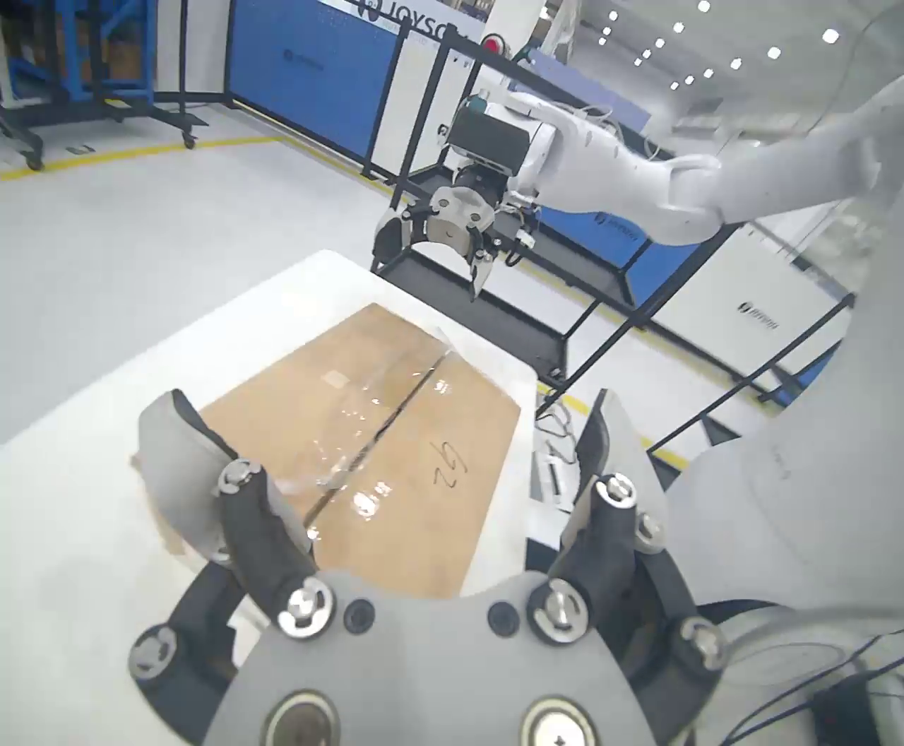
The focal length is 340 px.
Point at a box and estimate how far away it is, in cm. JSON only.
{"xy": [378, 434], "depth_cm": 30.4}
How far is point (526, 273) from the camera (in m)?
2.852
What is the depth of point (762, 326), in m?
2.693
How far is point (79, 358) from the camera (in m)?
0.982
